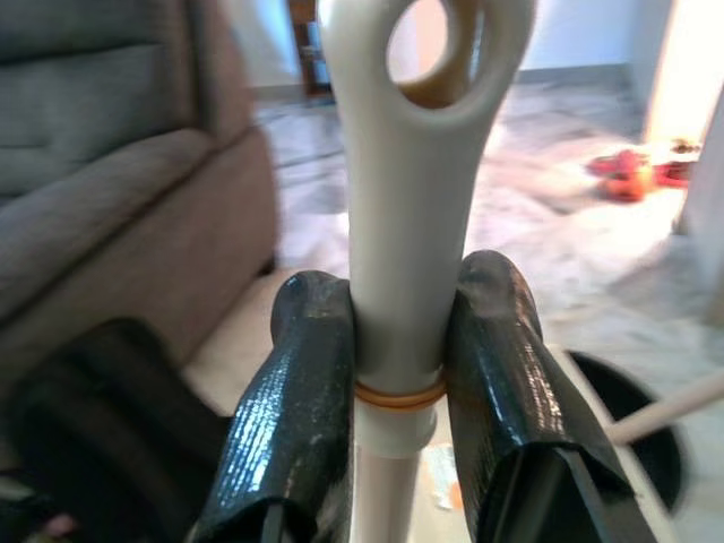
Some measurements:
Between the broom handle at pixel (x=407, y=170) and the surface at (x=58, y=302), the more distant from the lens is the surface at (x=58, y=302).
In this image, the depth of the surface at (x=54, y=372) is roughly 766 mm.
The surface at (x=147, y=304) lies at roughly 895 mm from the camera.
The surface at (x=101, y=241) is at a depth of 824 mm.
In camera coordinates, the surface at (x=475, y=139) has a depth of 66 mm.
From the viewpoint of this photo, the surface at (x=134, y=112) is 939 mm away.
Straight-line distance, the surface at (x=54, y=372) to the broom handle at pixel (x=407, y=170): 894 mm.
